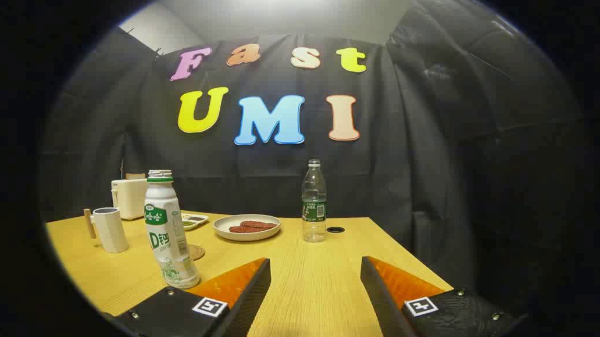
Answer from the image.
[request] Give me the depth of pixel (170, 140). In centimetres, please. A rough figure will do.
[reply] Maybe 90cm.
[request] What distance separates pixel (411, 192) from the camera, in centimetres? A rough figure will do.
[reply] Its depth is about 77cm.
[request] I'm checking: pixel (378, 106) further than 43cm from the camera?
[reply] Yes
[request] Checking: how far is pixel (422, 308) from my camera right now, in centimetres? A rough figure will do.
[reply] The depth is 5cm.
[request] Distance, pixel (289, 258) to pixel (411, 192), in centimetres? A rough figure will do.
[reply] ~70cm
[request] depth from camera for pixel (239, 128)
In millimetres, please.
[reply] About 907mm from the camera.
